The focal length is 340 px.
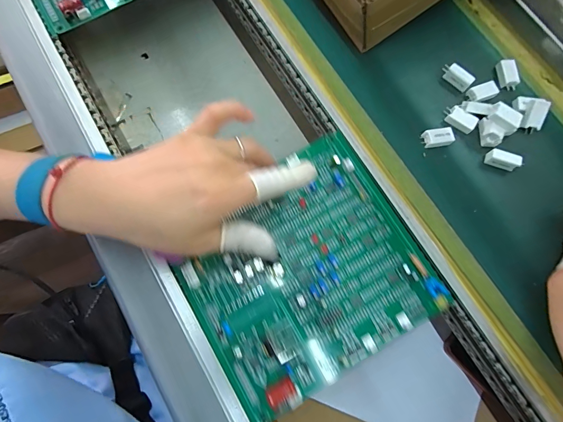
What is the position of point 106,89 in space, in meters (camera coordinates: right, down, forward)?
(-0.233, -0.161, 0.458)

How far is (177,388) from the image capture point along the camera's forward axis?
30.5cm

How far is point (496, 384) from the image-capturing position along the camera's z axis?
0.298 meters

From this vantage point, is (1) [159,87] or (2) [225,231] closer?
(2) [225,231]

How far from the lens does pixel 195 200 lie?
0.209 m

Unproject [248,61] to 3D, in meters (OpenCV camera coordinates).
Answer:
(-0.045, -0.204, 0.471)

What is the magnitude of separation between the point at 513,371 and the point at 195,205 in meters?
0.275

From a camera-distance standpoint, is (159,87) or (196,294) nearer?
(196,294)

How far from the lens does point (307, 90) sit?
33.7 cm

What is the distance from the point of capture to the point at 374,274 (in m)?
0.290

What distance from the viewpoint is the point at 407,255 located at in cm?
29.3

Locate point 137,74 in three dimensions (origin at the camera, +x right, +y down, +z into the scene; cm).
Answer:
(-19.5, -18.4, 46.3)

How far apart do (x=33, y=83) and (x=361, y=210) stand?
1.761 ft

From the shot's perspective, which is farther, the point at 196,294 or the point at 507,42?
the point at 507,42

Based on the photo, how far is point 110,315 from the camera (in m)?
0.430

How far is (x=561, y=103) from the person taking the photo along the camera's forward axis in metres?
0.321

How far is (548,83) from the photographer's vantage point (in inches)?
12.81

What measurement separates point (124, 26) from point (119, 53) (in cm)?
4.3

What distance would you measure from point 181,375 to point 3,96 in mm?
518

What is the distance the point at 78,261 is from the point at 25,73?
334mm

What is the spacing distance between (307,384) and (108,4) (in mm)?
417

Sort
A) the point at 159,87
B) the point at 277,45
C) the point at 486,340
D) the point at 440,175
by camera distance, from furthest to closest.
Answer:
the point at 159,87, the point at 277,45, the point at 440,175, the point at 486,340

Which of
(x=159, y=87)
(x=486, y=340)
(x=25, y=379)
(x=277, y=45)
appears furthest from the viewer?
(x=159, y=87)
